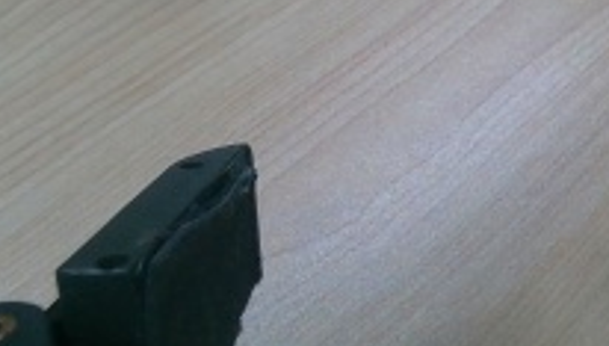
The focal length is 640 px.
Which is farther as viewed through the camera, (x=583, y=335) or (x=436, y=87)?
(x=436, y=87)

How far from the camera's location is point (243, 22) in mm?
196

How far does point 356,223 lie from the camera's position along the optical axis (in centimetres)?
15.5

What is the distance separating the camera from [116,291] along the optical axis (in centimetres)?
7.0

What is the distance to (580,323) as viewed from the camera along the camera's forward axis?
0.441 ft

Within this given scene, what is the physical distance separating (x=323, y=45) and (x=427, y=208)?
60mm

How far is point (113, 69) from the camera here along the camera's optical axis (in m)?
0.195

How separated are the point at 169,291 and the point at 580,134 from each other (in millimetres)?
122

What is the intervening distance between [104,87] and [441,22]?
9.7cm

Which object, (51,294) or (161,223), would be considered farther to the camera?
(51,294)

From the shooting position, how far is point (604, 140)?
0.512 feet

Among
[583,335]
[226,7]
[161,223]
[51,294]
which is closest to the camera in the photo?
[161,223]

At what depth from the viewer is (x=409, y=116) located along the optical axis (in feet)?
0.555

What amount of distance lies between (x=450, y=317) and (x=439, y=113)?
0.182 feet

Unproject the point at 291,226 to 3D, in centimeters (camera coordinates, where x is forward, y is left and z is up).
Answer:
(15.8, 0.2, -1.3)

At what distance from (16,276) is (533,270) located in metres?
0.120

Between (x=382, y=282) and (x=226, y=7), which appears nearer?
(x=382, y=282)

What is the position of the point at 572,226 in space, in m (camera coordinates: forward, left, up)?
(0.146, -0.064, -0.013)

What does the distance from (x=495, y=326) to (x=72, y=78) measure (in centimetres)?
13.5

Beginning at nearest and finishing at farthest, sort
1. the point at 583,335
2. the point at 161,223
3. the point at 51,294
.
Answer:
the point at 161,223, the point at 583,335, the point at 51,294

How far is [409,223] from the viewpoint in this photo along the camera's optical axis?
0.502 ft

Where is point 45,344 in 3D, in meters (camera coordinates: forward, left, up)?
(0.068, 0.024, -0.016)

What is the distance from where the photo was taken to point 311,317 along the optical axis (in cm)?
14.6
